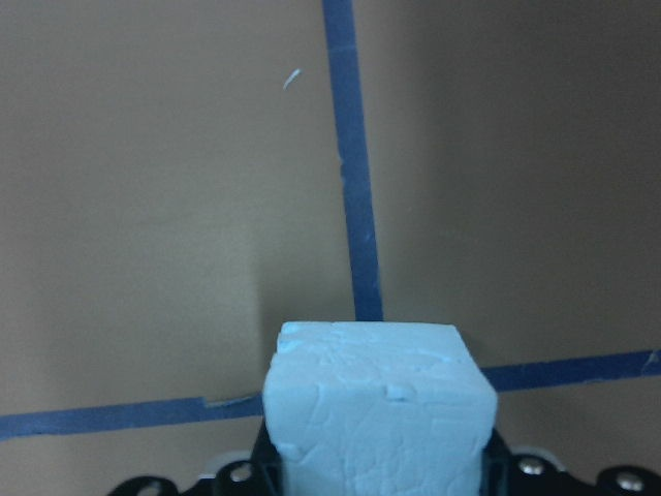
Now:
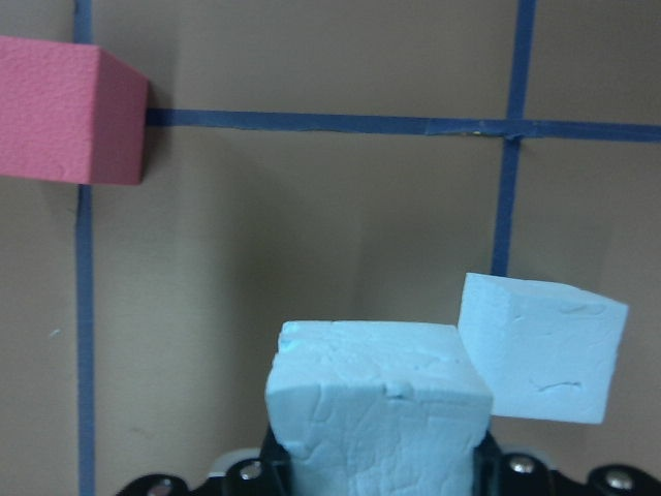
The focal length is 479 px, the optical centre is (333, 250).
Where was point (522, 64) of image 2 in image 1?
out of view
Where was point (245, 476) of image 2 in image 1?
on the gripper
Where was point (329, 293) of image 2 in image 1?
out of view
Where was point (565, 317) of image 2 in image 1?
out of view
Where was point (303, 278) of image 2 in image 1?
out of view
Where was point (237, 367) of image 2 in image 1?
[607, 108]
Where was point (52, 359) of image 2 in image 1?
[287, 138]
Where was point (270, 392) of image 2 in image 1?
moved
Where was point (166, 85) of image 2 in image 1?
out of view
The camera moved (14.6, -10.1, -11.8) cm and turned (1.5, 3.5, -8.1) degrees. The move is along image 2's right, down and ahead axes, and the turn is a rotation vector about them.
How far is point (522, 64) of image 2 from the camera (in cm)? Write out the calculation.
Same point in image 1: out of view, so can't triangulate
Estimated depth ≈ 27.1 cm
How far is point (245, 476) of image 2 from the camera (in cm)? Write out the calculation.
Same point in image 1: it moves with the camera, so can't triangulate
Estimated depth ≈ 10.6 cm
